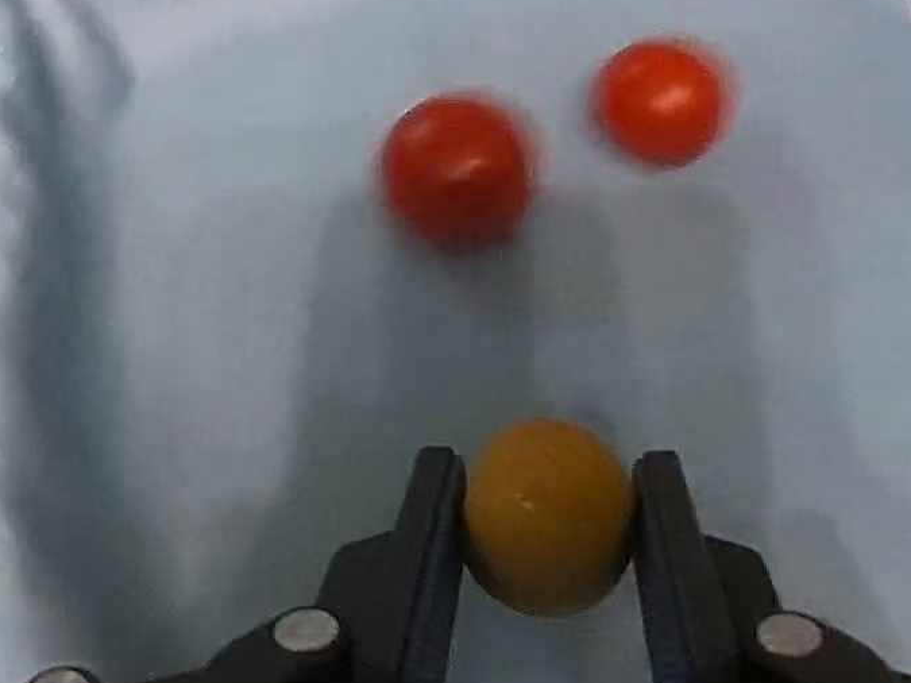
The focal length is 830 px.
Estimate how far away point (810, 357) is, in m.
0.16
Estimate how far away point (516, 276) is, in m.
0.17
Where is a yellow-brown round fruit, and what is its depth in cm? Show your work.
Location: (544, 485)
Opposite edges: (466, 517), (628, 517)
Apparent size = 628 - 466 = 162 px
True size: about 2.2 cm
Depth = focal length * true size / apparent size = 830 * 2.2 / 162 = 11.3 cm
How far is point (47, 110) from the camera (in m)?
0.16
